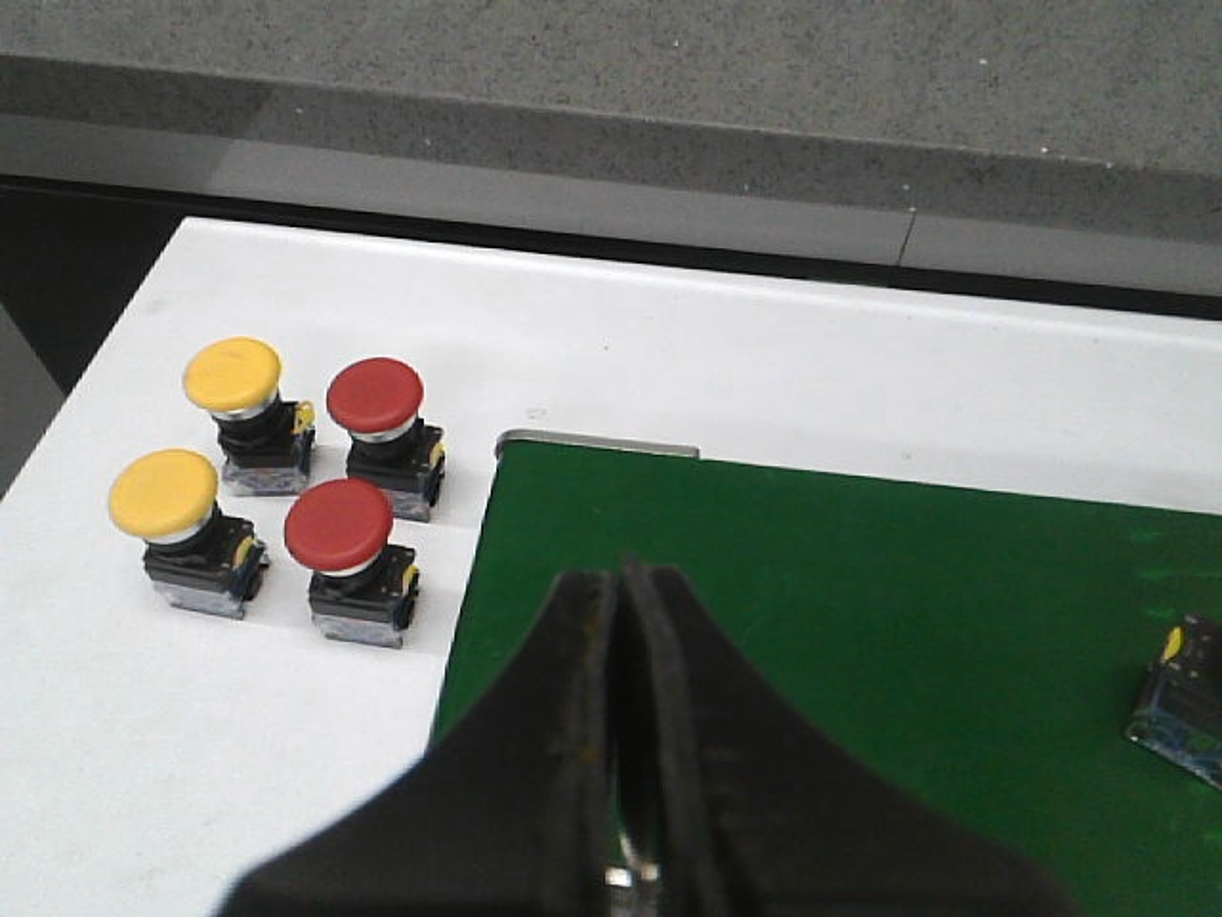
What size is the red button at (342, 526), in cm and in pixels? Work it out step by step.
Physical size ≈ 3.7 cm
Edges: (285, 526), (390, 526)
Size in pixels = 390 − 285 = 105 px
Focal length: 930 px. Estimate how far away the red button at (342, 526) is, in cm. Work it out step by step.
Depth = focal length × physical size / size in pixels = 930 × 3.7 / 105 = 32.8 cm
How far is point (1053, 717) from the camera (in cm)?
29.9
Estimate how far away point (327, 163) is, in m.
0.51
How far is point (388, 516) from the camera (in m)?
0.34
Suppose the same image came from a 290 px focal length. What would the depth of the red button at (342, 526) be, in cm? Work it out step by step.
Depth = focal length × physical size / size in pixels = 290 × 3.7 / 105 = 10.2 cm
